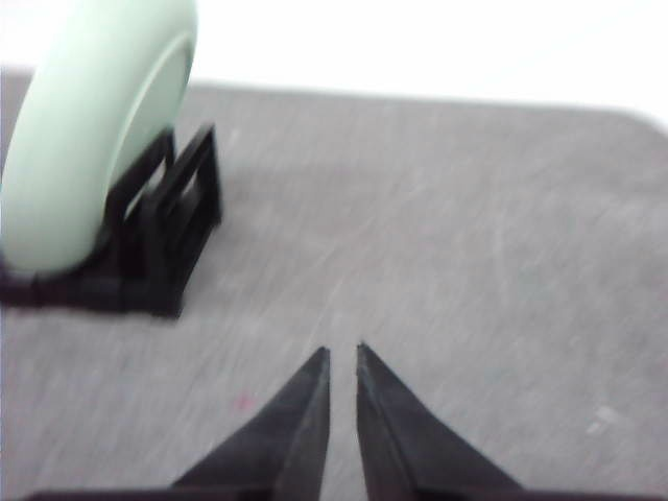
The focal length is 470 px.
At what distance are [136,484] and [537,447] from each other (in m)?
0.188

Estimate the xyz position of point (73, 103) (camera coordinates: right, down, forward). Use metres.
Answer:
(-0.111, -0.060, 0.196)

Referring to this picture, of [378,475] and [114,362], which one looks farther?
[114,362]

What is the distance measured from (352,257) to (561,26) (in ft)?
1.642

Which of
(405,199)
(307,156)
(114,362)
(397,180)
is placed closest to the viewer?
(114,362)

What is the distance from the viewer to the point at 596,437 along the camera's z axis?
24.0cm

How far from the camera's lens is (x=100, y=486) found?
0.205 m

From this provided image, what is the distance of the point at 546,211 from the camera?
0.430 meters

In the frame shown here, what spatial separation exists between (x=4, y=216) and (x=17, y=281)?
0.287 ft

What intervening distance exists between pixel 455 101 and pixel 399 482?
66.9cm

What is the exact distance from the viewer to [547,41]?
2.114 feet

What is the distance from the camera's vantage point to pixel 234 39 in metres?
0.645

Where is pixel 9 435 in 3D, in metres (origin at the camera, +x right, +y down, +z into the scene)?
(-0.156, 0.088, 0.221)

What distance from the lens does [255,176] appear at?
45.2 cm

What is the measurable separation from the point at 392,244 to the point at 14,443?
10.36 inches

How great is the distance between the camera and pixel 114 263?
0.273 meters

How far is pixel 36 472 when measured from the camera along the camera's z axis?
8.18 inches

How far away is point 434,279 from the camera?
1.114 feet

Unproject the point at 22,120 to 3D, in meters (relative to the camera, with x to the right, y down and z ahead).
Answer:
(-0.128, -0.052, 0.189)

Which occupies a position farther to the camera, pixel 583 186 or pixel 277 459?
pixel 583 186

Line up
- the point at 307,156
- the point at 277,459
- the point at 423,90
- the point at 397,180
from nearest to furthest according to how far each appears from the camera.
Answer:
the point at 277,459
the point at 397,180
the point at 307,156
the point at 423,90

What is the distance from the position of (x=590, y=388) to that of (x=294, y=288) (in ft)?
0.614

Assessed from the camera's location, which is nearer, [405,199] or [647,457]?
[647,457]
